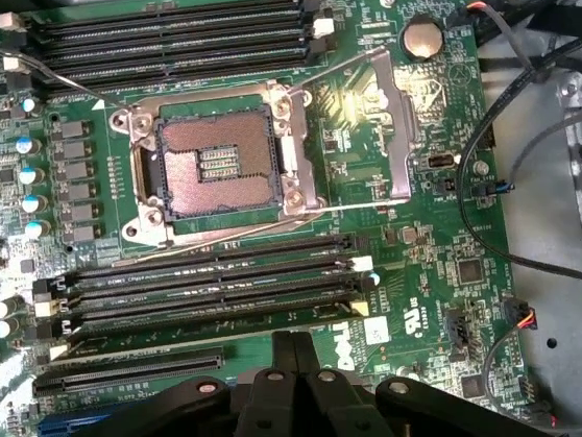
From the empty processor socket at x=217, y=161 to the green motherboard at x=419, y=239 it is 111 millimeters.
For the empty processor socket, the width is 58 millimeters.
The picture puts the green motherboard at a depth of 210 millimeters.
